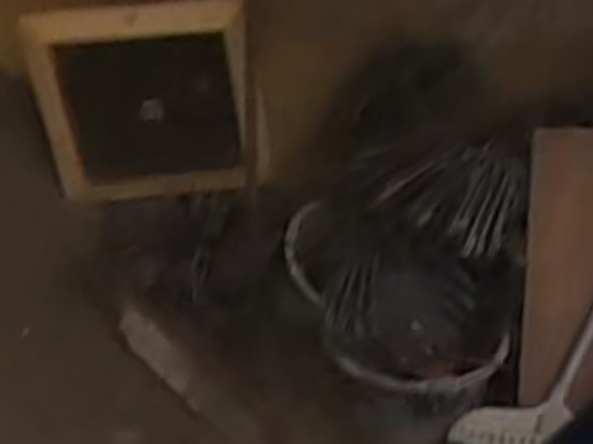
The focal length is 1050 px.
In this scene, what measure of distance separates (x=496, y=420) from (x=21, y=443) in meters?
0.78

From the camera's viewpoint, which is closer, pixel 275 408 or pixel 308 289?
pixel 275 408

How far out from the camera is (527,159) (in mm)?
1685

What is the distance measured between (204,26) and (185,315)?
0.49 metres

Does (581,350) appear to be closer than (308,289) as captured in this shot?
Yes

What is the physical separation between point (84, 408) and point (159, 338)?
0.557 feet

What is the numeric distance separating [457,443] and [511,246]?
1.096 feet

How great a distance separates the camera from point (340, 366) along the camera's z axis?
166.9cm

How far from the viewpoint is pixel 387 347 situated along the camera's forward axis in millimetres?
1679

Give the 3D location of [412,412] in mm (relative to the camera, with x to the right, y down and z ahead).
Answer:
(187, 307, 1694)

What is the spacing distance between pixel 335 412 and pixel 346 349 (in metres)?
0.10

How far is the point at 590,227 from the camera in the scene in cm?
165.3

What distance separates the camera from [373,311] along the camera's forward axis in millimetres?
1685

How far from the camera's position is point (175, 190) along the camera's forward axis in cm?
191.0

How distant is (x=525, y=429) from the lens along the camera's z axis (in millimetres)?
1717

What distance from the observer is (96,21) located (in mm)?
1745

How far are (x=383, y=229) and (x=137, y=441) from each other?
53.0cm

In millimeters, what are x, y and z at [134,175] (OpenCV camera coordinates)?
(-288, -83, 1868)

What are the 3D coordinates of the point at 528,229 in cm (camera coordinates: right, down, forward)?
(36.9, 1.2, 166.8)

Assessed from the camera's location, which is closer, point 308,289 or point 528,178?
point 528,178

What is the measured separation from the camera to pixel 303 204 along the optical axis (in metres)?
1.89
